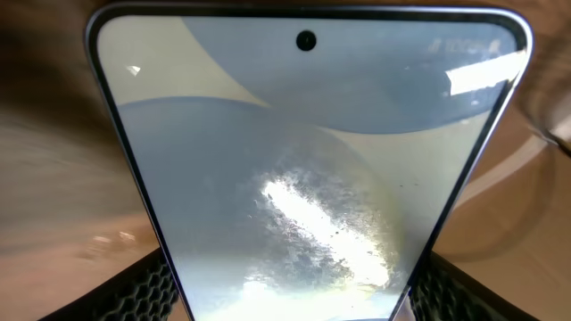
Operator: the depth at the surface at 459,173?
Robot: around 6.5 cm
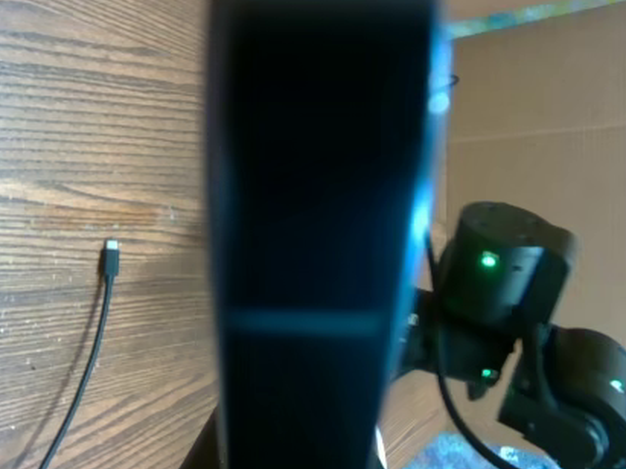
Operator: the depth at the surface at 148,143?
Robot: around 39.7 cm
